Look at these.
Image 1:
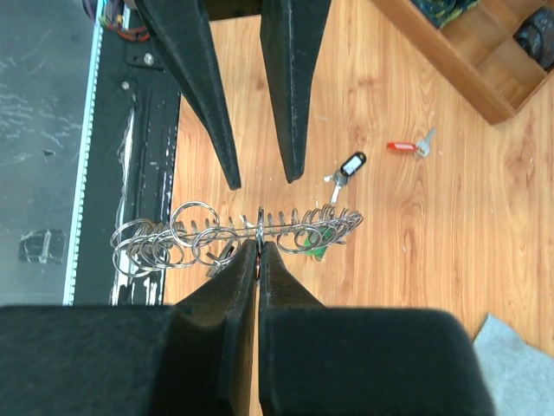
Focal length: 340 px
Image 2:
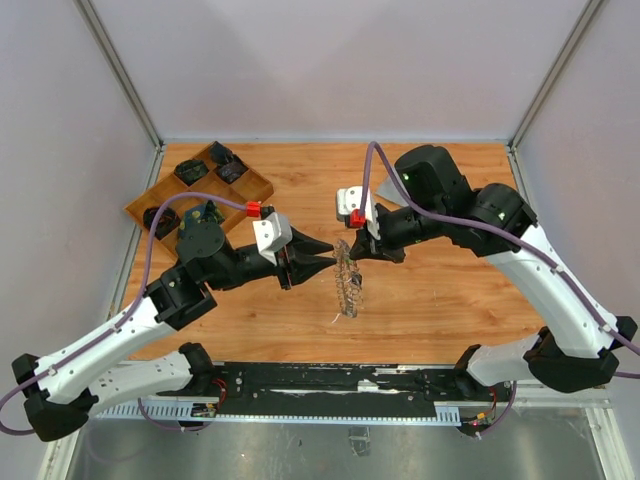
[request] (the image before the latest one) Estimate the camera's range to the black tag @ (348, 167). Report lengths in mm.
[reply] about 509 millimeters
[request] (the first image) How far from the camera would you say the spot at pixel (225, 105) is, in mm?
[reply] about 118 millimeters
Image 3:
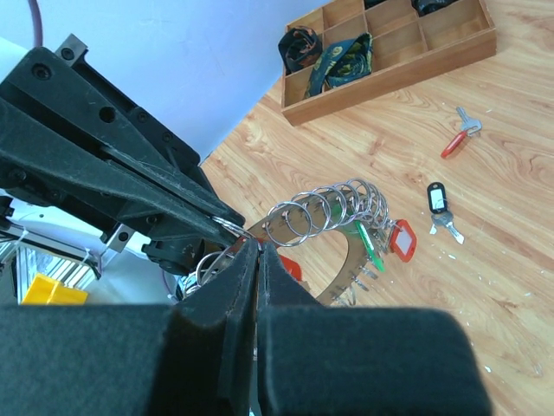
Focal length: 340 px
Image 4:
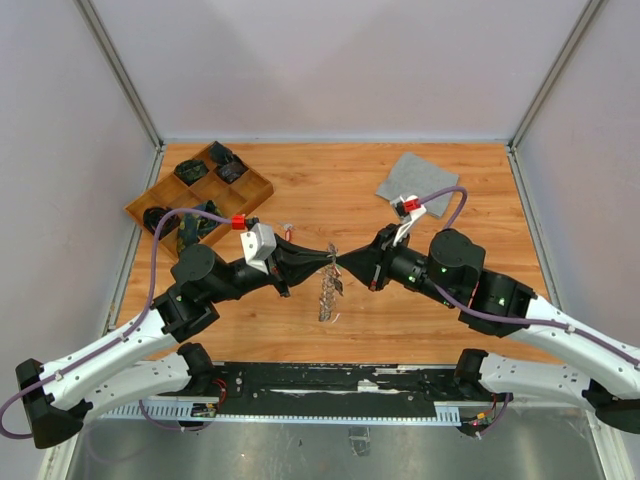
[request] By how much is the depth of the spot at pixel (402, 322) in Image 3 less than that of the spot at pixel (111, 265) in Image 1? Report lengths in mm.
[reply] 430 millimeters
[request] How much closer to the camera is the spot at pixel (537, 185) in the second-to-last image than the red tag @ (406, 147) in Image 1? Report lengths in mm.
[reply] 122 millimeters
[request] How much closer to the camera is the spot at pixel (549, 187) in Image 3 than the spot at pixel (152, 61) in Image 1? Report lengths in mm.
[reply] 92 millimeters
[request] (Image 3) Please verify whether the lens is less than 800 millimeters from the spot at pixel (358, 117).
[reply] yes
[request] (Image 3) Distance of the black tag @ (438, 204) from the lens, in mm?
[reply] about 444 millimeters
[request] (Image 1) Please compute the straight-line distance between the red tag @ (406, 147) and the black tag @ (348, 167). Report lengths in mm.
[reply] about 99 millimeters
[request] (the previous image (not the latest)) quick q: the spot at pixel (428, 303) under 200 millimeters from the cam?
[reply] no
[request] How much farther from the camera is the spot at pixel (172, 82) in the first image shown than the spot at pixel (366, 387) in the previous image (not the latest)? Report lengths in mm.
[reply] 462 millimeters
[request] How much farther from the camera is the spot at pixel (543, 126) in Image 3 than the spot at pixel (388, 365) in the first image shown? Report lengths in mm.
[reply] 394 millimeters
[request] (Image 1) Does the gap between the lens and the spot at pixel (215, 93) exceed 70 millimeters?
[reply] yes
